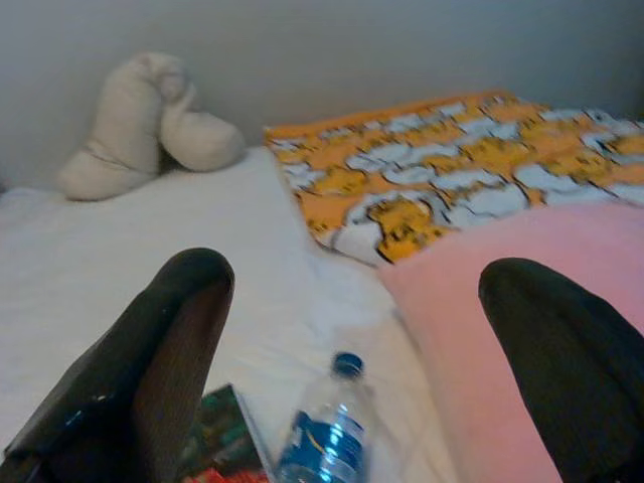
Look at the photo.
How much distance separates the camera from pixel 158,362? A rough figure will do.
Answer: Roughly 6 cm.
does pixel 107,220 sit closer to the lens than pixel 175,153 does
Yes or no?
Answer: Yes.
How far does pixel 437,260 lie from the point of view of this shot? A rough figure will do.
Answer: Roughly 37 cm.
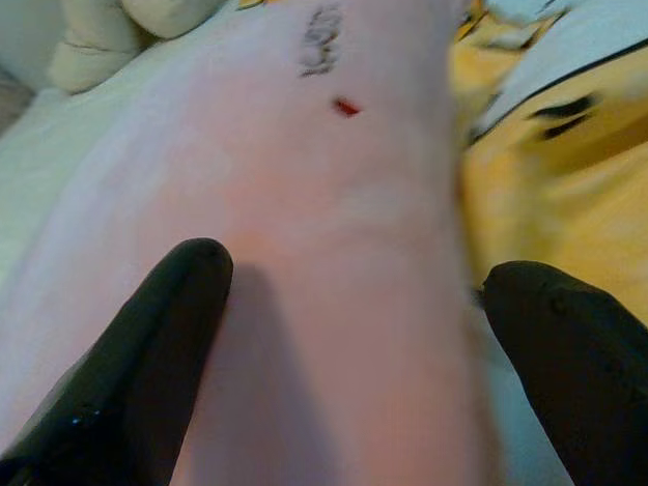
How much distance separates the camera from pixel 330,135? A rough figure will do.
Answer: Roughly 13 cm.
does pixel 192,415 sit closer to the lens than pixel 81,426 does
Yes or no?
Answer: No.
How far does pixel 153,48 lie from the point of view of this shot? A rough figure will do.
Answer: Roughly 101 cm.
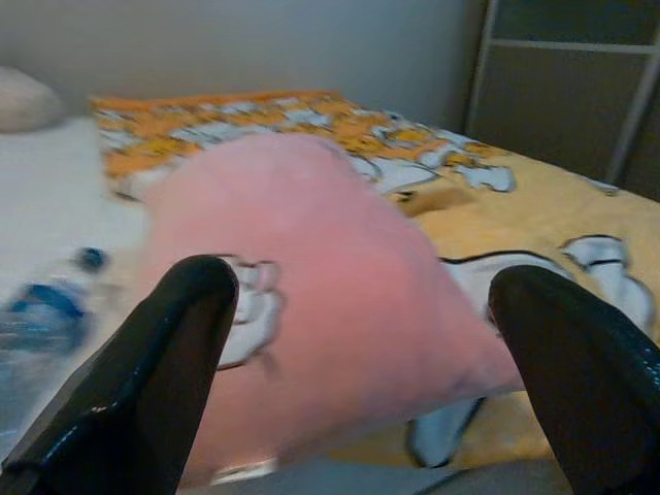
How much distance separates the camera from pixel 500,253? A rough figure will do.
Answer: Roughly 40 cm.
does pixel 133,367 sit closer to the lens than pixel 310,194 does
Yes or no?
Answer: Yes.
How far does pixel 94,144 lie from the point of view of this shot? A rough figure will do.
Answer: Roughly 92 cm.
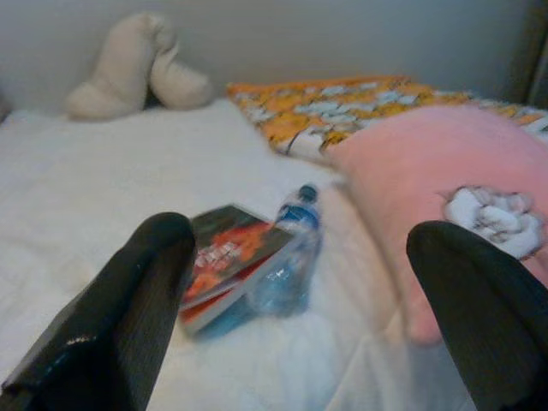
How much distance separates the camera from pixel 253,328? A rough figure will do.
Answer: Roughly 35 cm.
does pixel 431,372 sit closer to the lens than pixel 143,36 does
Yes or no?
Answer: Yes.
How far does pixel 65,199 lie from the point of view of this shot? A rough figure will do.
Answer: Roughly 62 cm.
